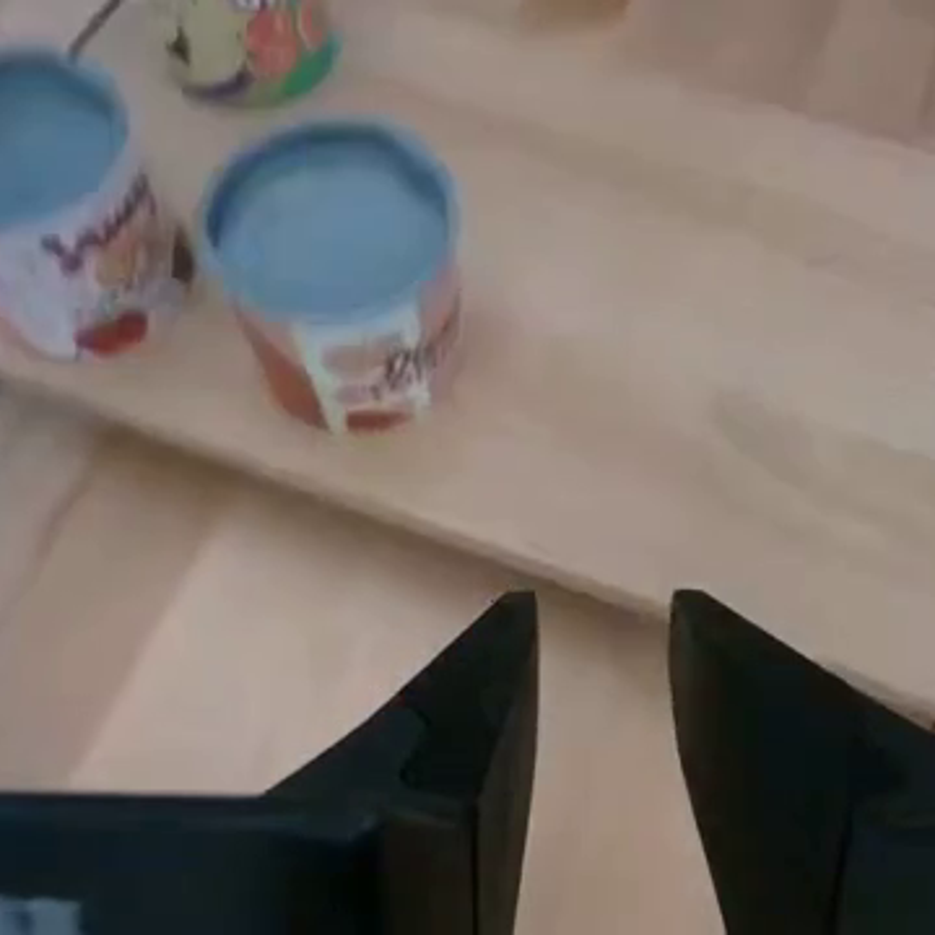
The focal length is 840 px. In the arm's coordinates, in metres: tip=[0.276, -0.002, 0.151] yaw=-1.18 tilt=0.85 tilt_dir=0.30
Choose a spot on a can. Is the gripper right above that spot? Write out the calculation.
Can: pixel (3, 167)
Going straight down, the gripper lands at: (519, 767)
Offset right in the picture: about -0.137 m
Offset up in the picture: about 0.135 m
Picture right, in the arm's axes = (cos(yaw), sin(yaw)) = (cos(-1.18), sin(-1.18)) = (0.381, -0.925)
Picture up, in the arm's axes = (-sin(yaw), cos(yaw)) = (0.925, 0.381)
Move = offset right * picture right + offset up * picture up = -0.137 * (0.381, -0.925) + 0.135 * (0.925, 0.381) = (0.073, 0.178) m
New position = tip + move = (0.276, -0.002) + (0.073, 0.178) = (0.349, 0.176) m
Distance to move = sqrt(0.073^2 + 0.178^2) = 0.192 m
Lined up (within 0.02 m)? 0.192 >= 0.02, so no
